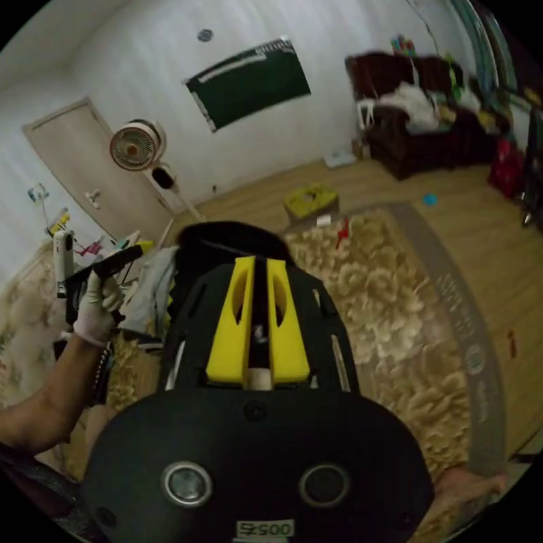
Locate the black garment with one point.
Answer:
(227,238)

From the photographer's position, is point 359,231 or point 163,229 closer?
point 359,231

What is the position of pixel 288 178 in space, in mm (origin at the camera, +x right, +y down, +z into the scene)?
(199, -1071, 2039)

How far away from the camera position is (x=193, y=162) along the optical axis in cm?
201.6

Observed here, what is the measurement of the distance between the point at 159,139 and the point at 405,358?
57.00 inches

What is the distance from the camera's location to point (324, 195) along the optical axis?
1.06 metres

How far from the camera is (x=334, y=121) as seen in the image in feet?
5.62

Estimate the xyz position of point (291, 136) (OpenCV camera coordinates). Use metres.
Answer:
(0.246, -1.552, 1.865)

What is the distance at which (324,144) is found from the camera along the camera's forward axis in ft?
6.36

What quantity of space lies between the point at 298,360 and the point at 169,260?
0.64 metres

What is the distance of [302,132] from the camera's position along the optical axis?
5.980 feet

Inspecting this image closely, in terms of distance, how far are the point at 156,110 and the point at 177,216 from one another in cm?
147.6

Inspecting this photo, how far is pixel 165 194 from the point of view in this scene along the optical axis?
7.549 ft

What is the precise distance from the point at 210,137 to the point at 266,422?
2.46 meters

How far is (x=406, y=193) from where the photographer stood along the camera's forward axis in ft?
4.17

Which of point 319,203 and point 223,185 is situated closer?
point 319,203

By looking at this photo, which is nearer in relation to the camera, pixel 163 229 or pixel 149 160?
pixel 149 160

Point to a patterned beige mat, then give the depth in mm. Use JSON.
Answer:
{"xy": [397, 336], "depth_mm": 416}

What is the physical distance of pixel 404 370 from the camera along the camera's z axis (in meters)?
0.36
